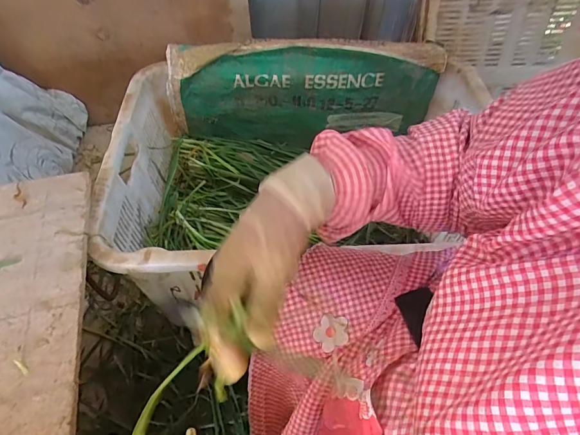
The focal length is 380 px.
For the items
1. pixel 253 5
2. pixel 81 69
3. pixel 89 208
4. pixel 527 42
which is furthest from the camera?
pixel 253 5

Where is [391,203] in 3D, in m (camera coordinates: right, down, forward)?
(0.086, -0.012, 0.327)

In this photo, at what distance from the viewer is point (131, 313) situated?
827mm

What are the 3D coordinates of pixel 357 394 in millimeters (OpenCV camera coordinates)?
(58, 153, 331)

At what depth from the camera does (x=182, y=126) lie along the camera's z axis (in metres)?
0.839

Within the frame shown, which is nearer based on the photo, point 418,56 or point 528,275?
point 528,275

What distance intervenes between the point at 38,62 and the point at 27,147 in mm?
264

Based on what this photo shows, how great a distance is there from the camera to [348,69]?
2.504 ft

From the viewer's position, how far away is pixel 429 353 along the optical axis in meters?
0.229

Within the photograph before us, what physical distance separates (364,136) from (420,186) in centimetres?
6.4

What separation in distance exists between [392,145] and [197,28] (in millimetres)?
944

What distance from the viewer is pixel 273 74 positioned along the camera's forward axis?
2.480 ft

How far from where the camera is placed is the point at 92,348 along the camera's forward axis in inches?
31.17

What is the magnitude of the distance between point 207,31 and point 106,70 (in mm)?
300

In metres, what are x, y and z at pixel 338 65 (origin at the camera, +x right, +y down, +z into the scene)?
(0.096, -0.300, 0.759)

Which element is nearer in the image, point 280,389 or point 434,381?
point 434,381

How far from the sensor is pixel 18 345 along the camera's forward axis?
1.380 ft

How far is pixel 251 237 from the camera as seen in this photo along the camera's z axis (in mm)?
278

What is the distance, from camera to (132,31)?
1056mm

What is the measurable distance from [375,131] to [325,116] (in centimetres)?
55.8

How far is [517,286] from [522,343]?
3.4cm

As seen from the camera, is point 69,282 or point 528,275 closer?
point 528,275

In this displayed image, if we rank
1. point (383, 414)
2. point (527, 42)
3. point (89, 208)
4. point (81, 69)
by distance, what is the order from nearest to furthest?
point (383, 414)
point (89, 208)
point (527, 42)
point (81, 69)
